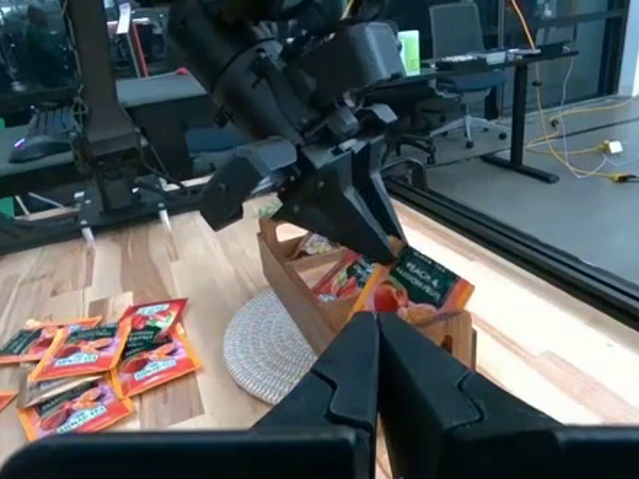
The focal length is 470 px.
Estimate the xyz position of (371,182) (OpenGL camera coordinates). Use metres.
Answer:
(0.034, 0.037, -0.308)

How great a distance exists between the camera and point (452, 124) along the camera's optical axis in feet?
13.601

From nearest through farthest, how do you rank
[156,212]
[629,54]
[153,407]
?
[153,407] < [156,212] < [629,54]

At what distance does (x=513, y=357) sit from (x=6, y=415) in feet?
1.258

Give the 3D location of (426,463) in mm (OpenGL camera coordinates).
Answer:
(15, -32, -65)

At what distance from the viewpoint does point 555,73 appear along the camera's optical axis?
3937 mm

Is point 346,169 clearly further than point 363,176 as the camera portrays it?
No

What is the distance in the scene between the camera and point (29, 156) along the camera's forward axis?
3.025 feet

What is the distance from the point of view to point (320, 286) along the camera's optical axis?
40.3 cm

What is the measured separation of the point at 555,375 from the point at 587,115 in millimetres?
4956

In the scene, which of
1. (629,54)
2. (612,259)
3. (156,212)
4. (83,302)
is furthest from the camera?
(629,54)

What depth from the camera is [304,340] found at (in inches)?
15.08

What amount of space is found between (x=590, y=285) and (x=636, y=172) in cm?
319.3

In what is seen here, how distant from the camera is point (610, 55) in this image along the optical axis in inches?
190.32

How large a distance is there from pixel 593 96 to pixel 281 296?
18.756ft

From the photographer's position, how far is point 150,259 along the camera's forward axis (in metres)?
0.590

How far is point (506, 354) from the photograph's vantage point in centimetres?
34.4

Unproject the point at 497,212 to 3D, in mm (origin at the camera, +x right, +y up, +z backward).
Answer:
(1045, 156, -2709)

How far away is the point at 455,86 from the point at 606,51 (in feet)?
9.936

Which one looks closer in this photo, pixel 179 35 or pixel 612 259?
pixel 179 35

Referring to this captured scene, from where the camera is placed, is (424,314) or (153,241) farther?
(153,241)

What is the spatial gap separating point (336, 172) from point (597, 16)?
223.28 inches

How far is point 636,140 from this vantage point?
3.550m
